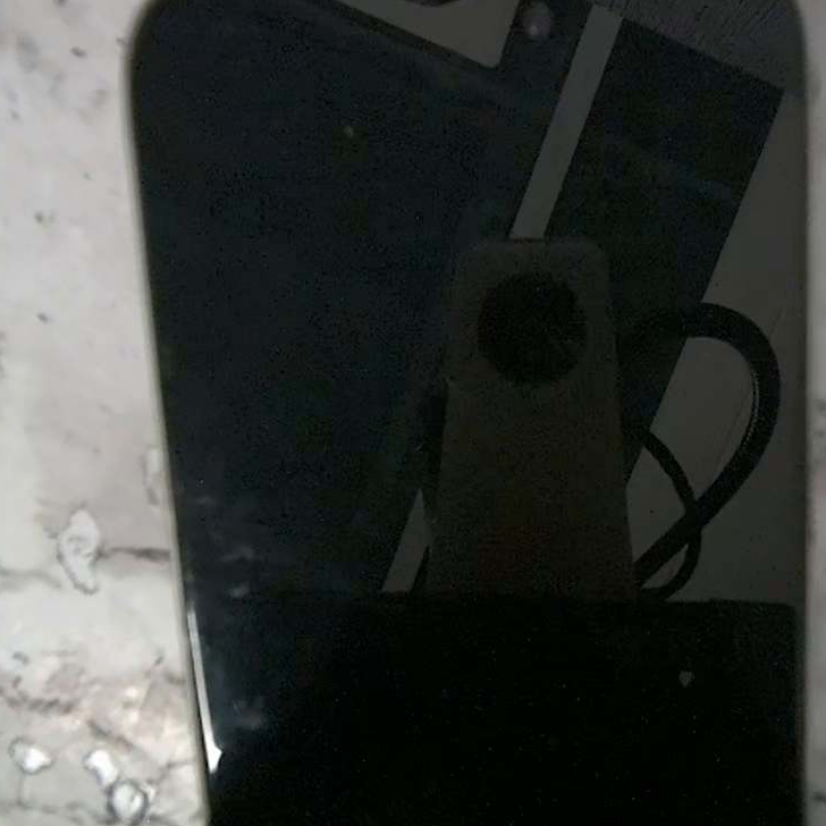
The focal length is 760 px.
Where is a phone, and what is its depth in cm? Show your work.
Location: (471, 160)
Edges: (186, 570), (806, 546)
Span in pixels = √((806 − 186)² + (570 − 546)²) = 620 px
True span ≈ 7.0 cm
Depth = focal length × true span ÷ span in pixels = 760 × 7.0 ÷ 620 = 8.6 cm
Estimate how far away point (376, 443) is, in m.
0.085
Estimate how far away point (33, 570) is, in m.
0.099
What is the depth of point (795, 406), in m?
0.083
